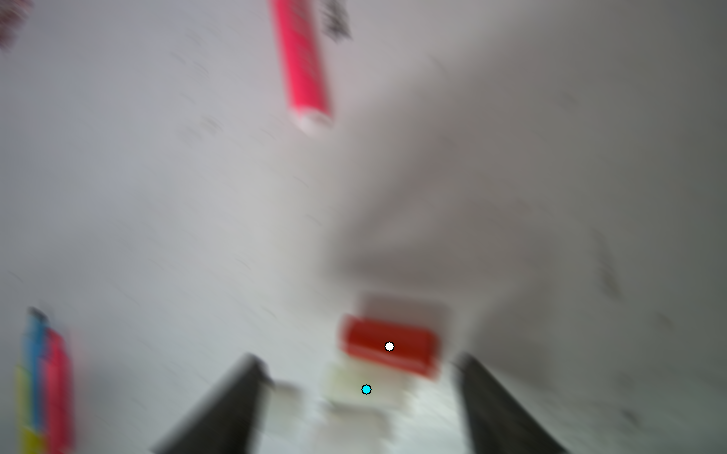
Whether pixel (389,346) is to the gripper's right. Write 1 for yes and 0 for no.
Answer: 1
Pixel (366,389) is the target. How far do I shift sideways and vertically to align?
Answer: Right by 0.3 cm, down by 3.4 cm.
